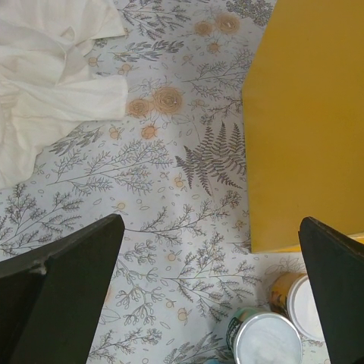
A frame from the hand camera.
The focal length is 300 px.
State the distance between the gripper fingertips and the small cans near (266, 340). 19.7cm
